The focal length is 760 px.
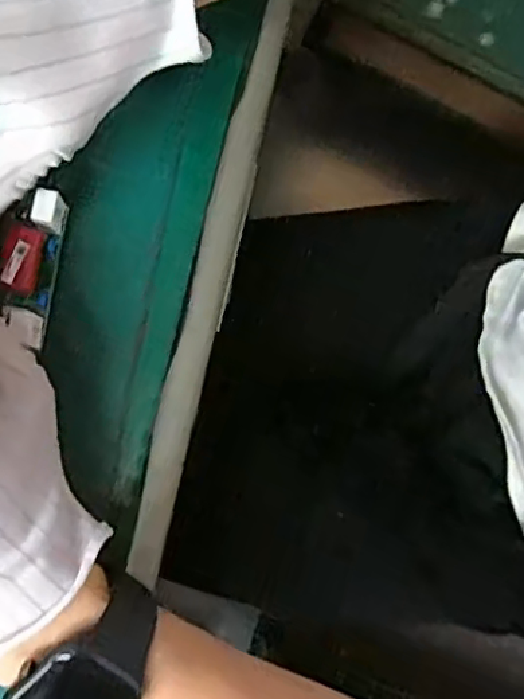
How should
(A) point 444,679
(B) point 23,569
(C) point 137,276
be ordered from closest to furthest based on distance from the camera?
(B) point 23,569 < (C) point 137,276 < (A) point 444,679

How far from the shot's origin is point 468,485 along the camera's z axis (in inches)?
21.51

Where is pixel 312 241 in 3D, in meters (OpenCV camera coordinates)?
(0.037, -0.085, 0.585)

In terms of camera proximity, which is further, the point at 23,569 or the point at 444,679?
the point at 444,679

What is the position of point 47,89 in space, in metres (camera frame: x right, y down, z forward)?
(-0.076, -0.093, 0.256)

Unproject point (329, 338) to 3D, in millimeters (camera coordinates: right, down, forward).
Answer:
(49, -11, 578)

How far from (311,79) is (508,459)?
741 mm

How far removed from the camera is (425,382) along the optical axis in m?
0.562

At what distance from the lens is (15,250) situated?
0.302 metres

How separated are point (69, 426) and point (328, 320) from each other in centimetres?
28.8

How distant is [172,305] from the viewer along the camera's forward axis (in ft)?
1.134

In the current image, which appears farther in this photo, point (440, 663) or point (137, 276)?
point (440, 663)

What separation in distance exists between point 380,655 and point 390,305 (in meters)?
0.580

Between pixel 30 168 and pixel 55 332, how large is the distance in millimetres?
84

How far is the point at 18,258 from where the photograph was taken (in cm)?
30.2

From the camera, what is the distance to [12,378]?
28.0cm

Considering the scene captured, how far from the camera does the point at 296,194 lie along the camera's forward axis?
4.232 ft

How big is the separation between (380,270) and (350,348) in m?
0.063

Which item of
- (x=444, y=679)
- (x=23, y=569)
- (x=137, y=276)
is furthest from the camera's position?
(x=444, y=679)

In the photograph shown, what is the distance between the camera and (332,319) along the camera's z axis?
1.898 ft

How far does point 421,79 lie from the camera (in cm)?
104.5

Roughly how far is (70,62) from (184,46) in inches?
1.73
